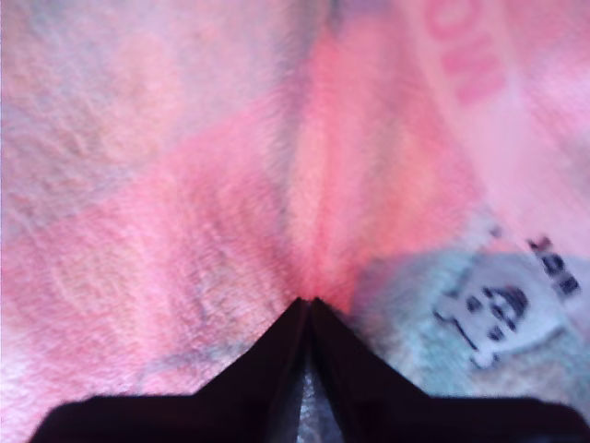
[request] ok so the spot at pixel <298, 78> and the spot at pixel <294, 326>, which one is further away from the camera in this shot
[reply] spot at pixel <298, 78>
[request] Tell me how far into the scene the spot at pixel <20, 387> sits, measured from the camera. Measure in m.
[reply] 0.131
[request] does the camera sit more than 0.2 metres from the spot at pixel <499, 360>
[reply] No
